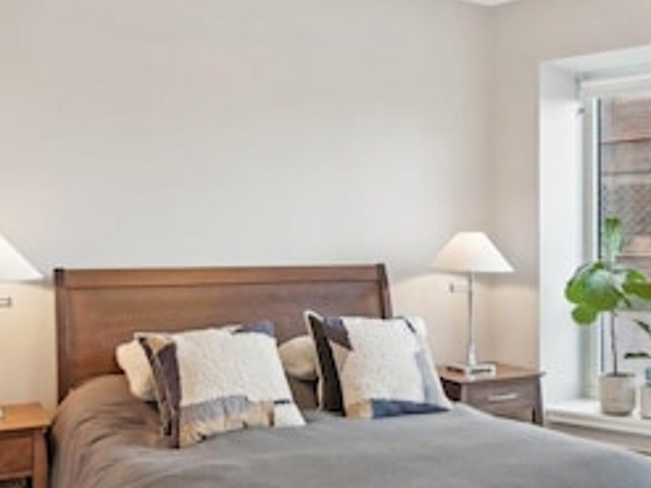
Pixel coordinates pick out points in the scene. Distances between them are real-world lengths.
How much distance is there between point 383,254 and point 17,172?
178cm

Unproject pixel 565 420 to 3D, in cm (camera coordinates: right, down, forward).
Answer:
(128, 95, 477)

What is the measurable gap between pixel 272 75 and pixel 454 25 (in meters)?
1.19

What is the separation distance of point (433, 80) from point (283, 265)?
137cm

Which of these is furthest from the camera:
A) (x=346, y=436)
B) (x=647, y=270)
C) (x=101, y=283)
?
(x=647, y=270)

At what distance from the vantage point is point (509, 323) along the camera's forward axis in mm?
5097

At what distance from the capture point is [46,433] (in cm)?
362

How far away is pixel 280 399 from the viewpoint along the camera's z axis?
11.3 ft

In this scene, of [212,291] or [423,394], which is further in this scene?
[212,291]

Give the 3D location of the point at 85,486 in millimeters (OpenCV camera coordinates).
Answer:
(-702, 732, 2962)

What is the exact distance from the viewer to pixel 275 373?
3.51 metres

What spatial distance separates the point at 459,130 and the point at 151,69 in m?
1.73

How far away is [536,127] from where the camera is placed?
5.00 m

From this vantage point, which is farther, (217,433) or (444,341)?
(444,341)

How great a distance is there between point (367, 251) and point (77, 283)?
4.73 feet

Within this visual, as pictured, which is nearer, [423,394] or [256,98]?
[423,394]

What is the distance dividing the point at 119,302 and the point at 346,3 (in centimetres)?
189

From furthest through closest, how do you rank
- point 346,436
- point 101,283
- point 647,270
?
point 647,270, point 101,283, point 346,436

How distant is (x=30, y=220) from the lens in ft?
13.5

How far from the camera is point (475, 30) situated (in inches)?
206

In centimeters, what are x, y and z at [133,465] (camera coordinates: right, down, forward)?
(-54, 65, 284)

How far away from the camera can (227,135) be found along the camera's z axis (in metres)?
4.50

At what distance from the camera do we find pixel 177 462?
9.31 ft
